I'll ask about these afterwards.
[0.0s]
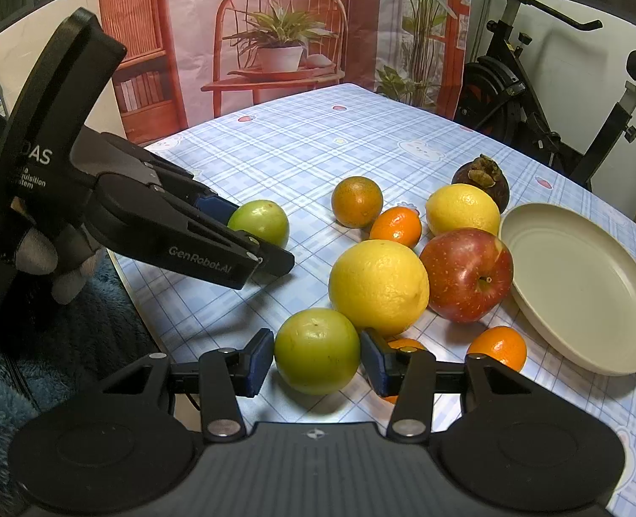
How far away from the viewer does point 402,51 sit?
36.4 inches.
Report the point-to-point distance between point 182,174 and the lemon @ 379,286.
6.2 inches.
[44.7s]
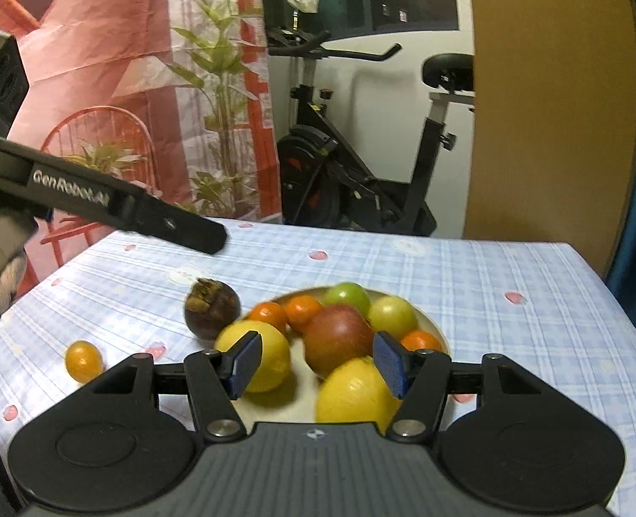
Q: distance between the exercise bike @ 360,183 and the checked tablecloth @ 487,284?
24.6 inches.
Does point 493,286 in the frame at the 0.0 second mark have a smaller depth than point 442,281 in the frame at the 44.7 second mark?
Yep.
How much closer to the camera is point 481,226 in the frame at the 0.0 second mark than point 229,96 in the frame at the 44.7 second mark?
32.8 inches.
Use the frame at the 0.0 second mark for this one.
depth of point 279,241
8.4 inches.
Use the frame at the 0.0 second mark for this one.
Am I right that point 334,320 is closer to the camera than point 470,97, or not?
Yep.
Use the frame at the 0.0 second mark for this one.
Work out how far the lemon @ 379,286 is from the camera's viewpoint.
6.3 inches.
